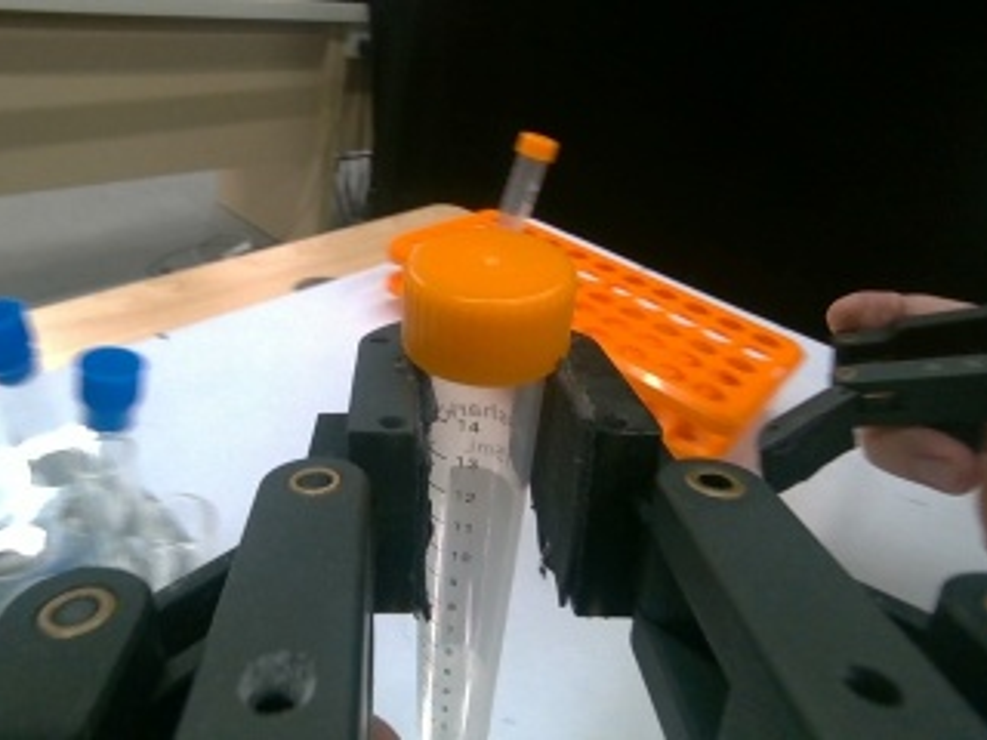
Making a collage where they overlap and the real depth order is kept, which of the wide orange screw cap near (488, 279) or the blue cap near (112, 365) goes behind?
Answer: the blue cap
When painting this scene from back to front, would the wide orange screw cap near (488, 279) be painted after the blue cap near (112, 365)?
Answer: yes
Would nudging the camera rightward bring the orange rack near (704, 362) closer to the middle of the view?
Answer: yes
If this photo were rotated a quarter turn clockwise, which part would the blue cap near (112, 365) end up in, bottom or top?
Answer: top
